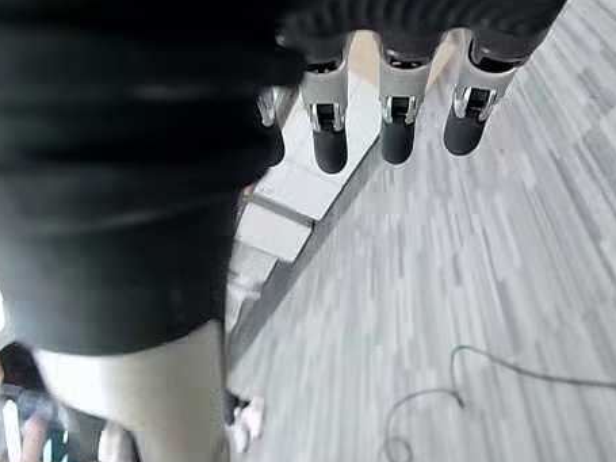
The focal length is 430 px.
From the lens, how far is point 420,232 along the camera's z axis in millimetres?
1568

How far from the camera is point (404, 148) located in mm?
188

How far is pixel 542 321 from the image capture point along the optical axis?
94.3 cm

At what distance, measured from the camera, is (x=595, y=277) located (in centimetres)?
87.2

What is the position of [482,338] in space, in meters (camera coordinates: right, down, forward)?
(0.453, 0.278, 1.086)

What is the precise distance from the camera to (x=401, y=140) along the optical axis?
0.598 ft

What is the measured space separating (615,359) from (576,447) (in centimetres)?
18.0

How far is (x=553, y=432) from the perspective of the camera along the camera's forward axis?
81.6 centimetres

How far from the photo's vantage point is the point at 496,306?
42.77 inches

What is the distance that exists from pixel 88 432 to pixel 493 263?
1.213m

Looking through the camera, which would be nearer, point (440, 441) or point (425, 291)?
point (440, 441)

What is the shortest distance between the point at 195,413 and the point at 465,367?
114.8cm

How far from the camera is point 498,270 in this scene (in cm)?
113.2

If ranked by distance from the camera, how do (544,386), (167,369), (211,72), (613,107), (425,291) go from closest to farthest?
(211,72) → (167,369) → (544,386) → (613,107) → (425,291)

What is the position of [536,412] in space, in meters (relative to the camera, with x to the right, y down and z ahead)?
(0.479, 0.380, 0.864)

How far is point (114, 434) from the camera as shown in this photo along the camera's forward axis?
82 millimetres

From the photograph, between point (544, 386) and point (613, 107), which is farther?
point (613, 107)

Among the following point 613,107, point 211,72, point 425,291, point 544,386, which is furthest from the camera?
point 425,291

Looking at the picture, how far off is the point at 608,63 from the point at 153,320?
1340mm

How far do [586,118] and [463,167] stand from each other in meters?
0.444

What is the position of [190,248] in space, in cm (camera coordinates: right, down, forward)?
(-1.6, 0.2, 5.9)

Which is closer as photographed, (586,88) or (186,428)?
(186,428)

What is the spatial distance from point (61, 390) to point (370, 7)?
9.0cm
